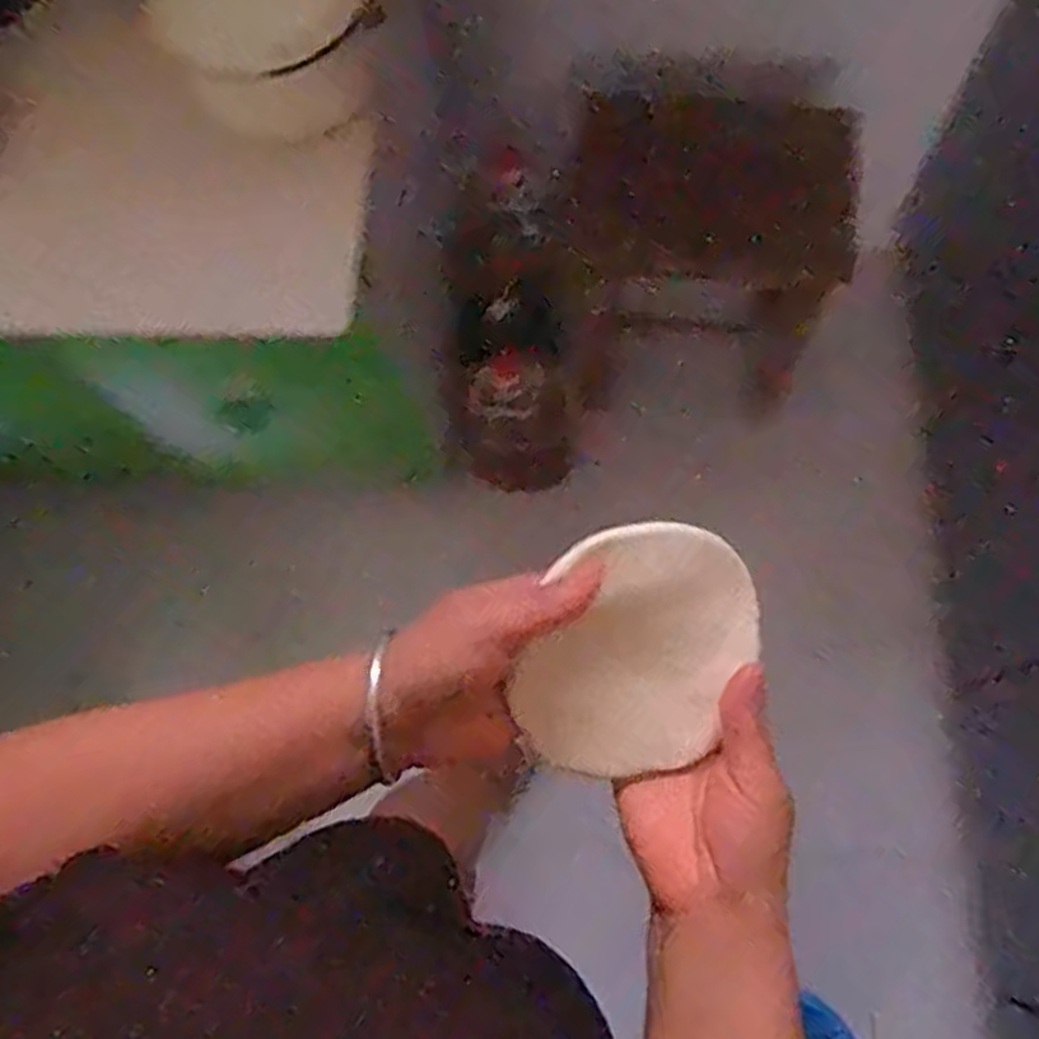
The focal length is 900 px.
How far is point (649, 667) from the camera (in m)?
0.412
